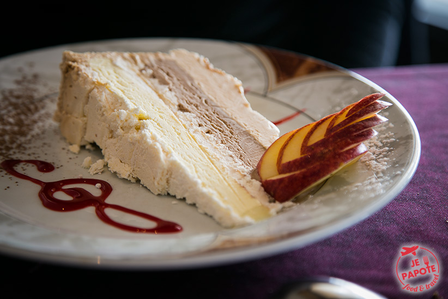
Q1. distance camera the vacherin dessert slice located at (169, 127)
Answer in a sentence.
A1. It's roughly 10.4 in from the lens.

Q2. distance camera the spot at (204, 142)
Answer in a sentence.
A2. It's roughly 10.4 in from the lens.

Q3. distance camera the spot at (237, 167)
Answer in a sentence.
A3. It's roughly 9.8 in from the lens.

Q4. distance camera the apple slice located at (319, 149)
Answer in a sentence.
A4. It's roughly 9.1 in from the lens.

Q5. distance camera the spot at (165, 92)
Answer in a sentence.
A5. It's roughly 11.5 in from the lens.

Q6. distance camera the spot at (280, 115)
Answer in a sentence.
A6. It's roughly 12.3 in from the lens.

